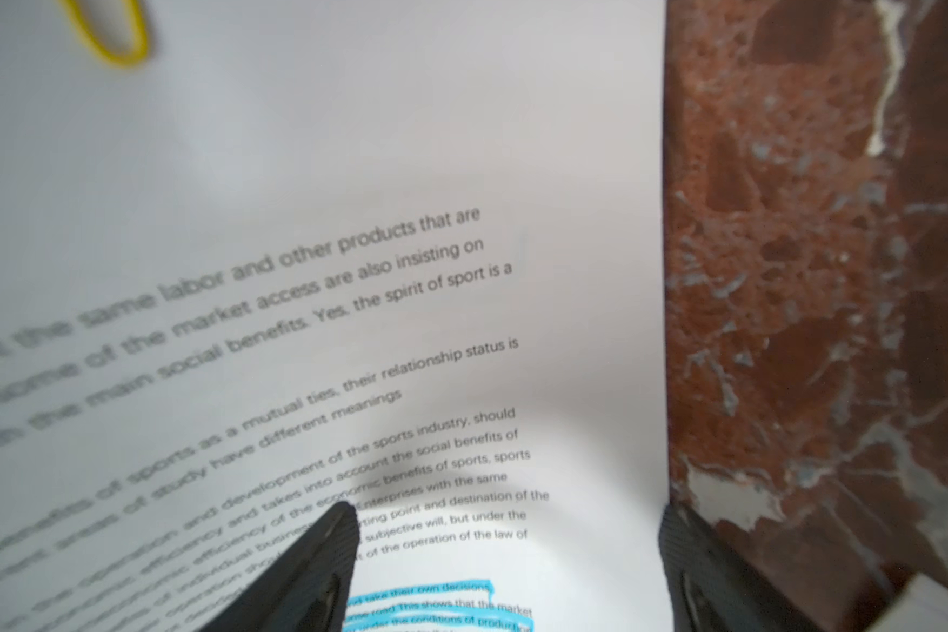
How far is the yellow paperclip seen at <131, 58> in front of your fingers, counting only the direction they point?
It's 15 millimetres.
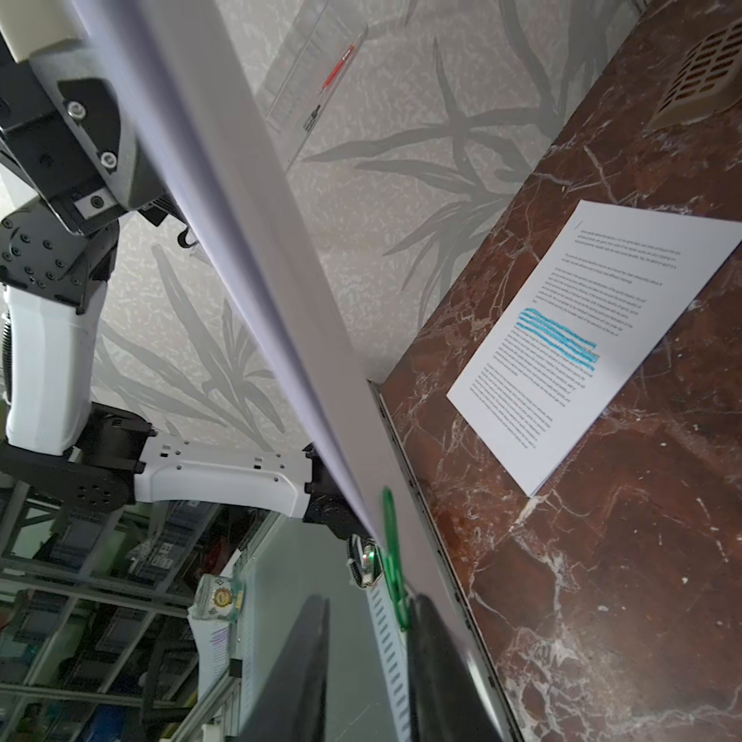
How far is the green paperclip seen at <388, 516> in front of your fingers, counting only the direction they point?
It's 21 millimetres.
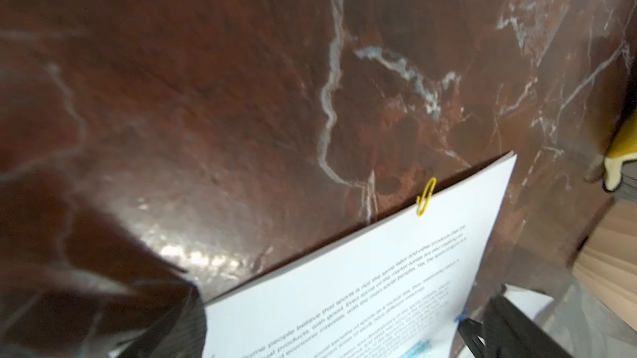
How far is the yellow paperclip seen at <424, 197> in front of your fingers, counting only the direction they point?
It's 62 millimetres.
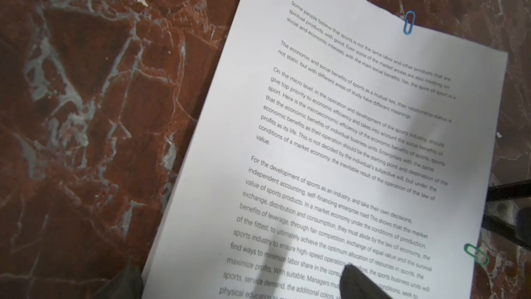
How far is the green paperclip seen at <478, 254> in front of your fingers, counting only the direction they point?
It's 55 millimetres.
